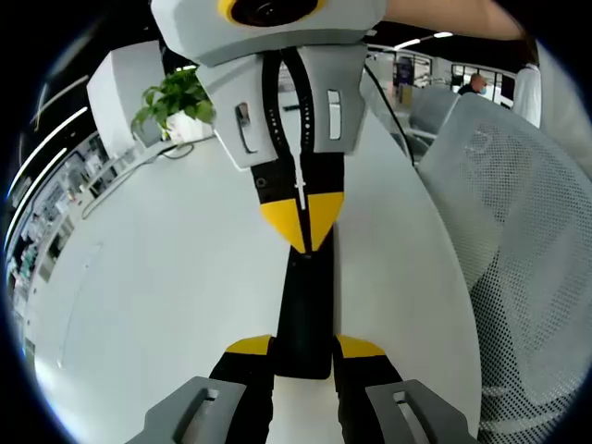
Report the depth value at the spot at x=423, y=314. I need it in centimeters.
12.3 centimeters
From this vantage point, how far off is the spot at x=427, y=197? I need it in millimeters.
210 millimeters
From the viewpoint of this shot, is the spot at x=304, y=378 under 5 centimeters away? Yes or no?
no
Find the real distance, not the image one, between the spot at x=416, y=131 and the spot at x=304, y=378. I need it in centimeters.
151.6 centimeters
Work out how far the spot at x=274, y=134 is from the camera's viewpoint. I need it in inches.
3.5 inches
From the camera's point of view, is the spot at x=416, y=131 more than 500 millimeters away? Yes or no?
yes
